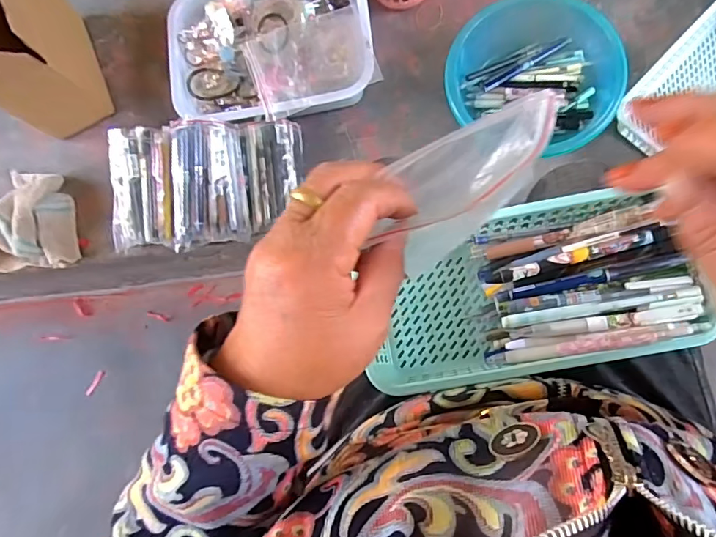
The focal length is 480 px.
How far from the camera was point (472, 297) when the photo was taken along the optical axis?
0.403 m

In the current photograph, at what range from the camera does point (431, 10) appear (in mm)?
745

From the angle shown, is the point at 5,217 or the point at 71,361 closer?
the point at 5,217

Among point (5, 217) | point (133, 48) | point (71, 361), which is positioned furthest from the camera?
point (71, 361)

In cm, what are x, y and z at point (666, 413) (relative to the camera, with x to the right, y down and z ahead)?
(21.7, 10.2, 31.2)

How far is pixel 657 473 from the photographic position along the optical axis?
0.169 metres

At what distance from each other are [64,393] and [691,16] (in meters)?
1.230

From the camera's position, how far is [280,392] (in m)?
0.207

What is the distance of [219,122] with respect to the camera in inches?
26.38

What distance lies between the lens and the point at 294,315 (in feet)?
0.639

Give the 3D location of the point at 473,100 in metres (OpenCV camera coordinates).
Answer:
(0.165, -0.234, 0.673)

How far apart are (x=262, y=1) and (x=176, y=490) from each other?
67.5cm

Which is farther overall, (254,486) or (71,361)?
(71,361)

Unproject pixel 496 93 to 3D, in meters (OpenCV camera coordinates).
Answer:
(0.196, -0.243, 0.667)

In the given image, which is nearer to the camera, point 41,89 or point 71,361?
point 41,89

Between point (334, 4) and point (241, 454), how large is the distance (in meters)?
0.666

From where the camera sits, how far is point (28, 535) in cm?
90.1

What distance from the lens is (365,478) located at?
0.735 feet

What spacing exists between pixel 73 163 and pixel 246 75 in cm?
33.5

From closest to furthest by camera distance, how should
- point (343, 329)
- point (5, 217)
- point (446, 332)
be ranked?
1. point (343, 329)
2. point (446, 332)
3. point (5, 217)

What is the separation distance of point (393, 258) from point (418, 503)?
0.109 meters

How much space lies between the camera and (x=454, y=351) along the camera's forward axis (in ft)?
1.301

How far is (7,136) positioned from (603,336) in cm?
90.6
